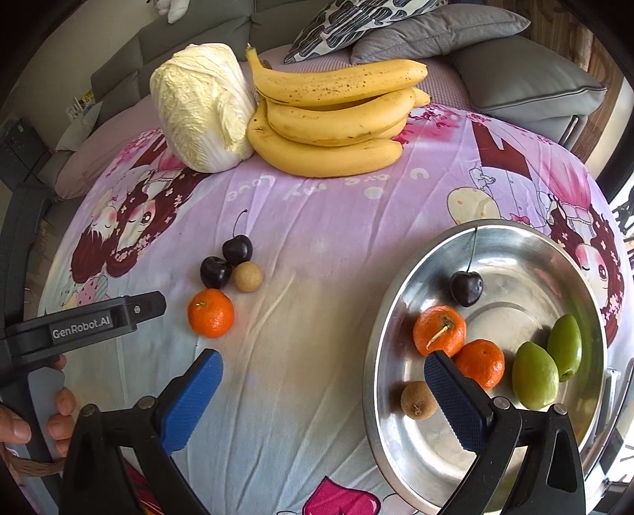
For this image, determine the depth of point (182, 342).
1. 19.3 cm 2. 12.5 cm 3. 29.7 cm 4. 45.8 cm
1
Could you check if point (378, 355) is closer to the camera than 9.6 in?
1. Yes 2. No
1
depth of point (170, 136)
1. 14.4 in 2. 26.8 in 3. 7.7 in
3
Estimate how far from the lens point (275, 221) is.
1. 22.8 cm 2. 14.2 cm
1
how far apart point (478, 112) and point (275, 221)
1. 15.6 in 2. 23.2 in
1
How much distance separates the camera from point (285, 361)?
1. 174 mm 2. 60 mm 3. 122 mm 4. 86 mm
1
